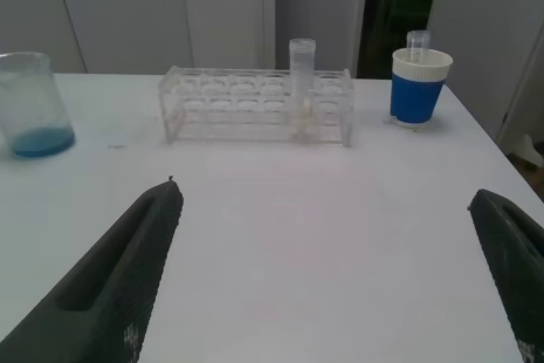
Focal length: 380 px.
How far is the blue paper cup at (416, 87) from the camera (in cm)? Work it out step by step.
True size ~ 6.3 cm
Endpoints: (393, 86), (440, 89)
Size in the image = sqrt((440 - 393)**2 + (89 - 86)**2) = 47 px
Distance from the camera = focal length * true size / size in the image = 380 * 6.3 / 47 = 50.9 cm
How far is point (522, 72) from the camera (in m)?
1.449
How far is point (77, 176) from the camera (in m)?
0.432
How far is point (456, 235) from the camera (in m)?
0.364
